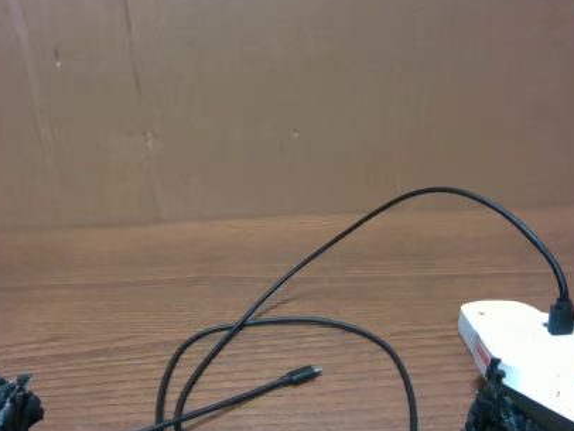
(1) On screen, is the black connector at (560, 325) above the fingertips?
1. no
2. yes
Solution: 2. yes
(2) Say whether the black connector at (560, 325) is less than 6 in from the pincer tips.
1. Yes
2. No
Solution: 2. No
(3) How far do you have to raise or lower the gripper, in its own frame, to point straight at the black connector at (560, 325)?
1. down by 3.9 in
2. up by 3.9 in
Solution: 1. down by 3.9 in
